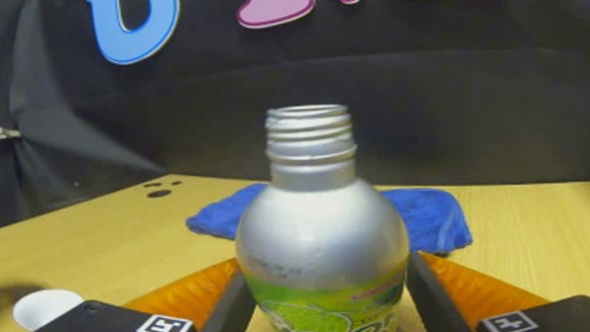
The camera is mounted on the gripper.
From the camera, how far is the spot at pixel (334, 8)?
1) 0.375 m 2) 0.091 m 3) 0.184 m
1

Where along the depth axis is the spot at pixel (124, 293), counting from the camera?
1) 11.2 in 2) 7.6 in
1

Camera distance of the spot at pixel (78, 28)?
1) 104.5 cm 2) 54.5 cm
2

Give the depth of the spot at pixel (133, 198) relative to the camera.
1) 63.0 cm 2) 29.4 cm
1

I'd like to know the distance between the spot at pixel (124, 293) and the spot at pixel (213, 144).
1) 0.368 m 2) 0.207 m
1

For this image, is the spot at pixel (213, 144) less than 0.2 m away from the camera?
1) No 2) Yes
1

